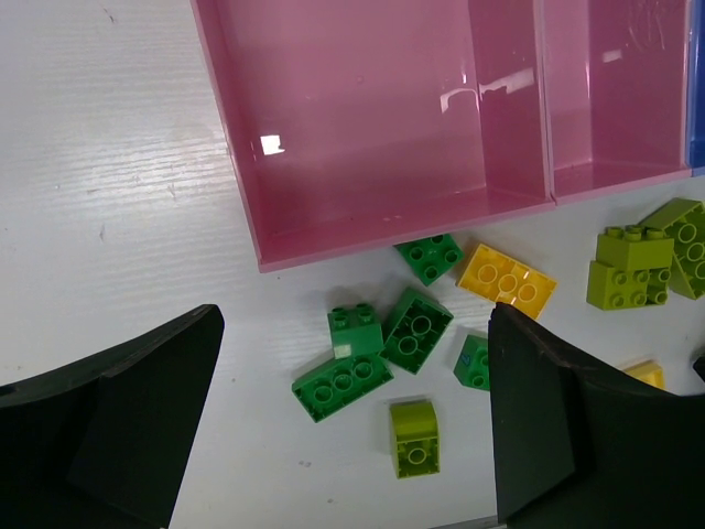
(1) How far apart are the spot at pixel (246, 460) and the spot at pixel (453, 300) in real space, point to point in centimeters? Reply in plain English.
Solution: The direct distance between the spot at pixel (246, 460) and the spot at pixel (453, 300) works out to 18.9 cm.
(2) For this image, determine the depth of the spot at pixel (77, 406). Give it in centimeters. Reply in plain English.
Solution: The spot at pixel (77, 406) lies at roughly 8.2 cm from the camera.
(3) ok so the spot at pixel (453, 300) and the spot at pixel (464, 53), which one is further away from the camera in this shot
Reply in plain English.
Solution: Depth comparison of the spot at pixel (453, 300) and the spot at pixel (464, 53): the farther is the spot at pixel (453, 300).
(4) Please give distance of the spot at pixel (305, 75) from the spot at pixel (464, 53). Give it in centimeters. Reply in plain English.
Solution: Going straight from the spot at pixel (305, 75) to the spot at pixel (464, 53) covers 9.6 cm.
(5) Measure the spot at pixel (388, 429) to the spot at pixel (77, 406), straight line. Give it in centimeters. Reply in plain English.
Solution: The spot at pixel (388, 429) and the spot at pixel (77, 406) sit about 26.9 cm from each other.
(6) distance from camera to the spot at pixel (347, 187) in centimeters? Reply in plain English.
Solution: Seen from the camera, the spot at pixel (347, 187) lies at a depth of 27.0 cm.
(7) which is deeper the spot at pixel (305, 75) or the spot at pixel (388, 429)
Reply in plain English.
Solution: Comparing how far the spot at pixel (305, 75) and the spot at pixel (388, 429) are from the camera, the farther is the spot at pixel (388, 429).
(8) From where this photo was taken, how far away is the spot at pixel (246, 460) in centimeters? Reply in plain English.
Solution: Seen from the camera, the spot at pixel (246, 460) lies at a depth of 31.4 cm.
